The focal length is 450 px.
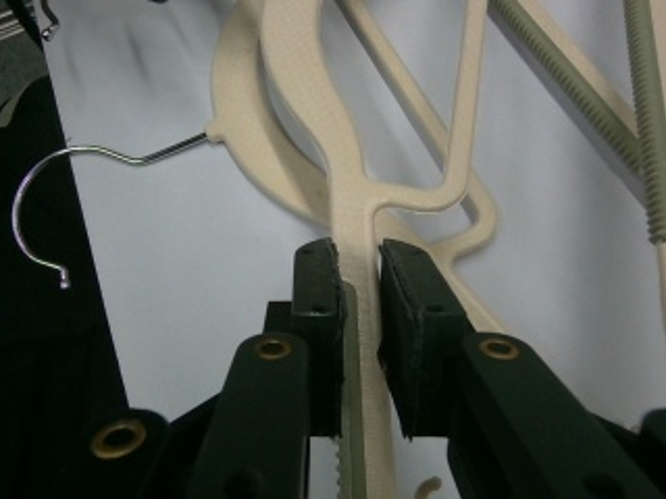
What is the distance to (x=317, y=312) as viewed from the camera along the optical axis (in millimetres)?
73

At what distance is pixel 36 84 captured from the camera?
30.9 centimetres

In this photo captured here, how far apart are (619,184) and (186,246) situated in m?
0.141

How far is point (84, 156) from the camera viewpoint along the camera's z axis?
0.164 metres

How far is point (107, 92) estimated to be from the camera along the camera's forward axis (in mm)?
175

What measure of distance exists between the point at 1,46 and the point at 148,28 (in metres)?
1.253

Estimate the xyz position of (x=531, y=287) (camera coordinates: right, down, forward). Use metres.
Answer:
(0.059, 0.011, 0.135)

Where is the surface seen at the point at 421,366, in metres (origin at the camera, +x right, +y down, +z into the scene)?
(0.014, 0.019, 0.072)

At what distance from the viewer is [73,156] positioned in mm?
164

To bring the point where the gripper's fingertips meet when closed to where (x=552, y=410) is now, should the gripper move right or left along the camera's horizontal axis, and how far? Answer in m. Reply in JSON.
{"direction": "right", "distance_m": 0.022}

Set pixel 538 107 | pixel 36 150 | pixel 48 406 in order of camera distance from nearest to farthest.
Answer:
pixel 538 107, pixel 48 406, pixel 36 150

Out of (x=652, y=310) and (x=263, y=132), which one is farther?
(x=263, y=132)

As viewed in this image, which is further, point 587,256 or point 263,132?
point 263,132

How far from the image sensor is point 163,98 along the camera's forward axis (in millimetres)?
172

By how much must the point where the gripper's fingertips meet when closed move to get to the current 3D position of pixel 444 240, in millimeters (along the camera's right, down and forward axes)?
(29, -9, 28)

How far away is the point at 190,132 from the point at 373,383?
4.75 inches

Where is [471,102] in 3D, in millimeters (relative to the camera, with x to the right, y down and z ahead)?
(37, -39, 121)

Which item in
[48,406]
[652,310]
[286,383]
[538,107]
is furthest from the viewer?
[48,406]

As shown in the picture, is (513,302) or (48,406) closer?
(513,302)

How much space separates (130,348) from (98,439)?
0.293 ft

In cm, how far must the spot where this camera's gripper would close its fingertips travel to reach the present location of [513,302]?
5.3

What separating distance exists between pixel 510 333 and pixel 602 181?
0.060 metres

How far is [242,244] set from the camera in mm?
146

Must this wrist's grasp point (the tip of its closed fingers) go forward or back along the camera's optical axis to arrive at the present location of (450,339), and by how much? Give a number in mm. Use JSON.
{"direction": "back", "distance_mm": 40}

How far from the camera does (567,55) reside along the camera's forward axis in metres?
0.165

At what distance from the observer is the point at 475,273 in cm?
13.8

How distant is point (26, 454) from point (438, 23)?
24.8cm
